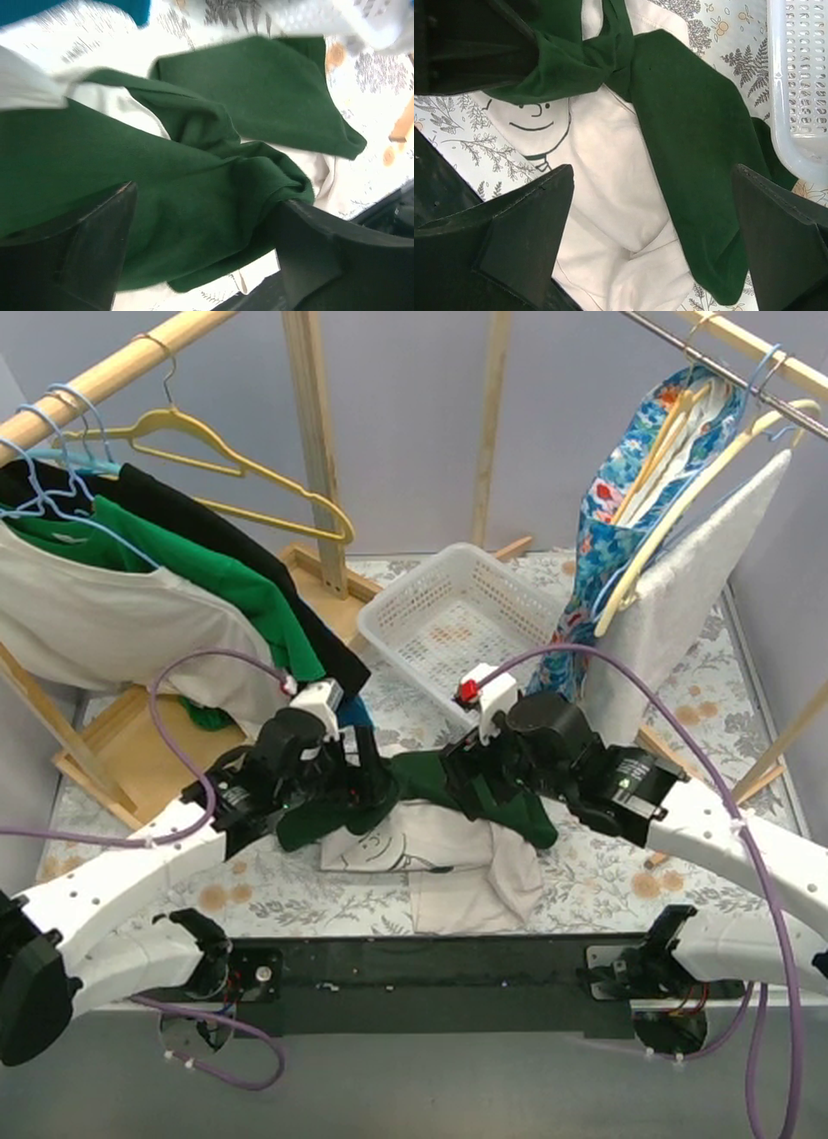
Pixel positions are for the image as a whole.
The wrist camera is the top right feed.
How far do I need to slide sideways to line up with the white shirt at 602,175? Measure in cm. No need to be exact. Just the number. Count right as positive. -5
How far do I need to slide sideways to line up with the green shirt at 692,138? Measure in cm. No need to be exact. Just the number. Count right as positive. +4
Give the along-axis distance from the fingertip plane to the green shirt at 692,138. Measure in cm. No need to be exact. Just the number. 9
What's the z-distance of the white shirt at 602,175 from the camera? Measure in cm. No need to be exact. Just the number. 28
